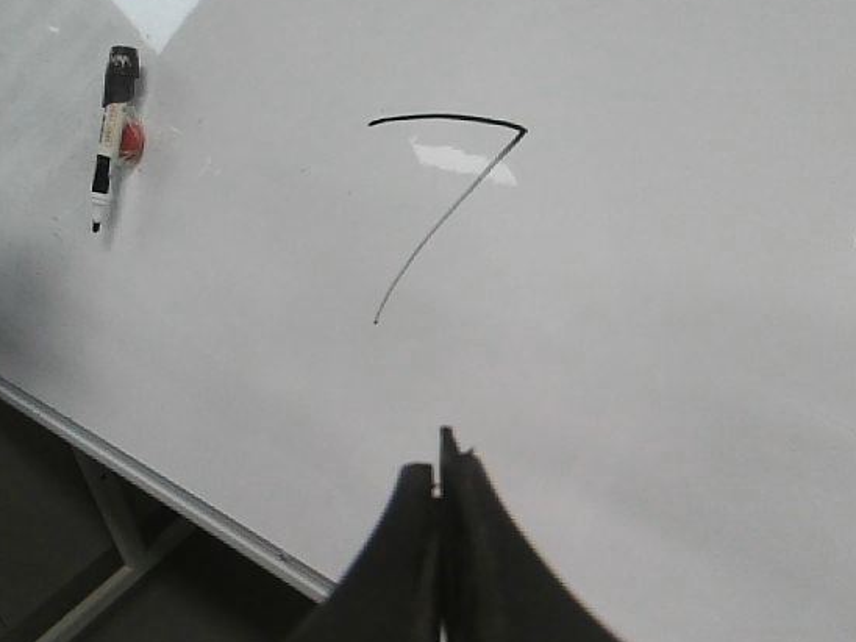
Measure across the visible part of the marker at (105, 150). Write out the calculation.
Real size ≈ 13.7 cm
Edges: (92, 215), (127, 47)
Size in the image = √((127 - 92)² + (215 - 47)²) = 172 px
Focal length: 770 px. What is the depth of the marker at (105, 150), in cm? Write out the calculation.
Distance = focal length × real size / size in the image = 770 × 13.7 / 172 = 61.3 cm
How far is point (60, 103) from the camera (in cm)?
64.7
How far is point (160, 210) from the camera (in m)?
0.589
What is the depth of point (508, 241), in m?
0.438
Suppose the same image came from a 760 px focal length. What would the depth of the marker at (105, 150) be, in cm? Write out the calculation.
Distance = focal length × real size / size in the image = 760 × 13.7 / 172 = 60.5 cm
